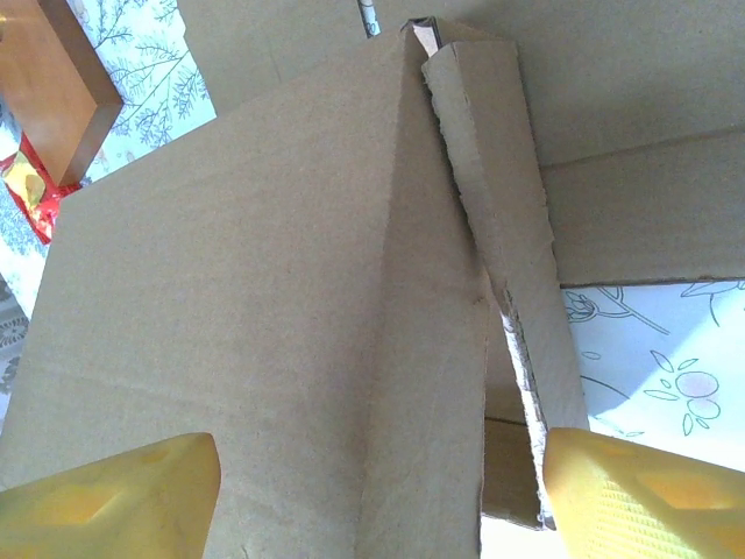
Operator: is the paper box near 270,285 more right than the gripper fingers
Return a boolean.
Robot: false
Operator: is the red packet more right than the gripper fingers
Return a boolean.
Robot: false
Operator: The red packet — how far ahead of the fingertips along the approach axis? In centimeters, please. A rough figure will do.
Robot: around 31 cm
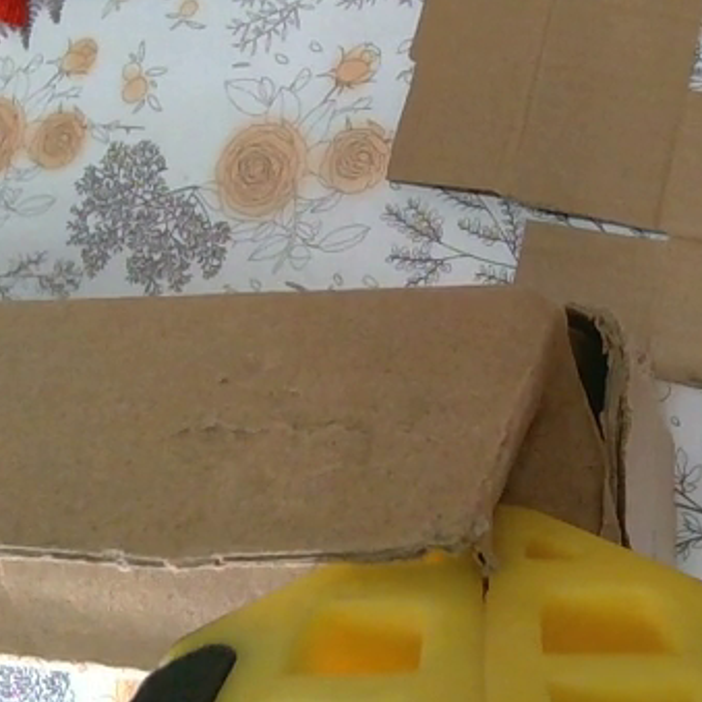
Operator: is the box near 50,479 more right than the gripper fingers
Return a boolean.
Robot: false
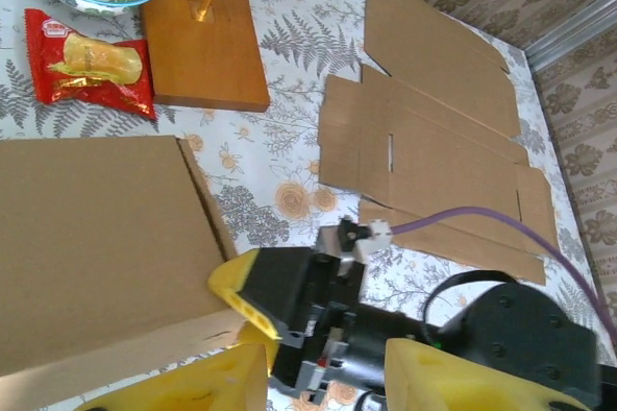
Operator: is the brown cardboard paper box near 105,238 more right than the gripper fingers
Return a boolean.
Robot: false
